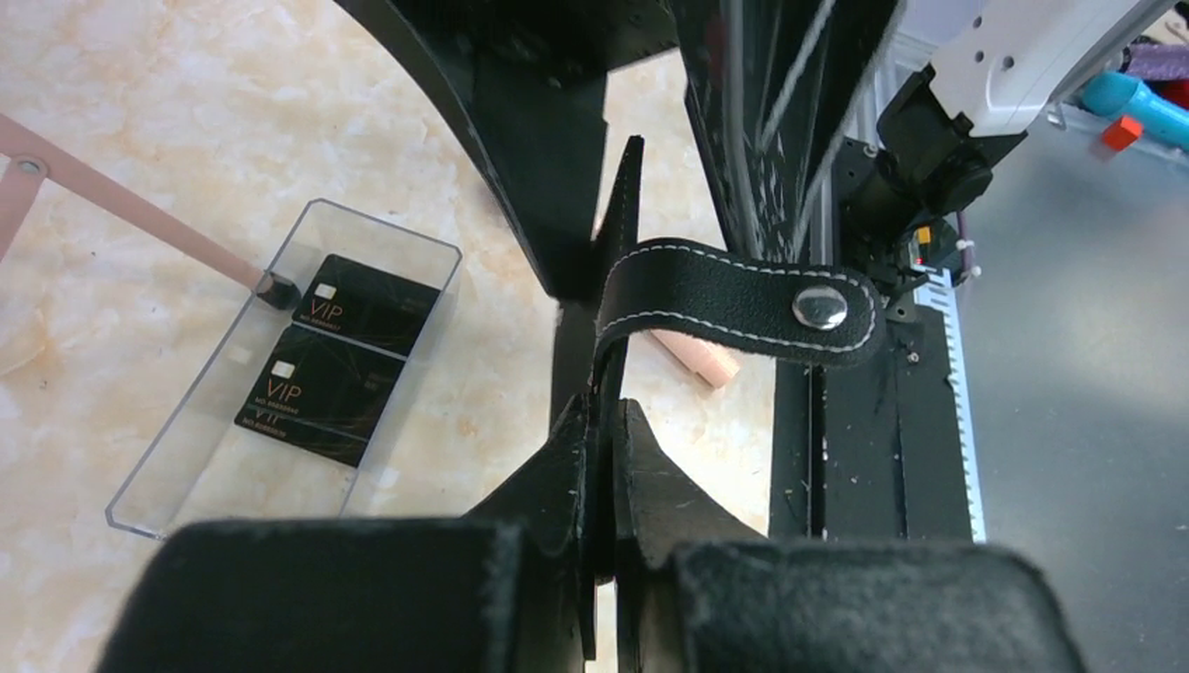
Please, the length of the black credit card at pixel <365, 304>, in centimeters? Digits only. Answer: 7.6
